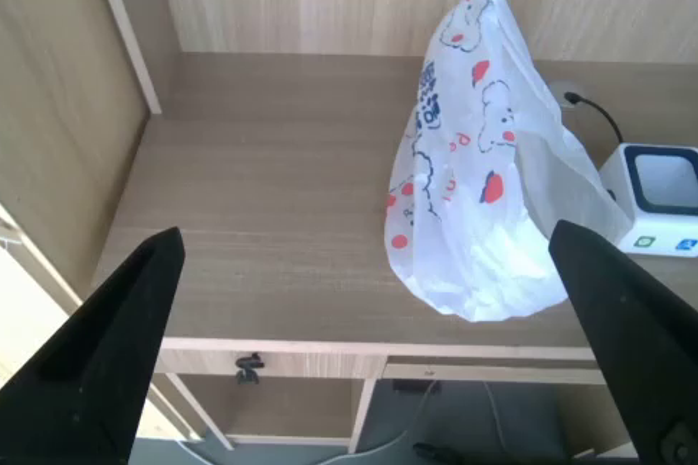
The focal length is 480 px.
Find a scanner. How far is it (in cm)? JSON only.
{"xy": [667, 195], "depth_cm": 50.5}
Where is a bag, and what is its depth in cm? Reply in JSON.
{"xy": [479, 180], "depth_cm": 42.7}
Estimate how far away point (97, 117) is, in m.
0.535
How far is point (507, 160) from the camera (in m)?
0.411
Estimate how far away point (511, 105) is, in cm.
43.5
